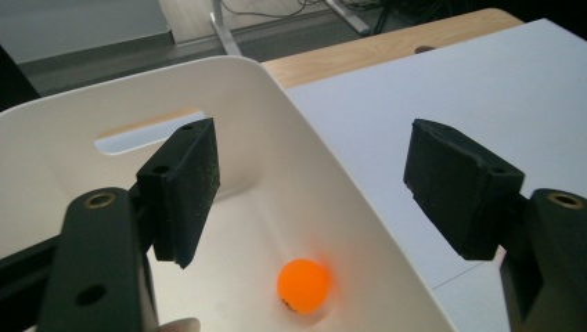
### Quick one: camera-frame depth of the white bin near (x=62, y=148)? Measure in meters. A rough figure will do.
About 0.21 meters from the camera.

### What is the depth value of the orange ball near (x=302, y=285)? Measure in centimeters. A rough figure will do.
24 centimeters.

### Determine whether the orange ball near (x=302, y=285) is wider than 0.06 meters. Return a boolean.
False

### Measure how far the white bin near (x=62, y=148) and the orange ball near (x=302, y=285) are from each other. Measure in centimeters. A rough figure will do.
Roughly 20 centimeters.

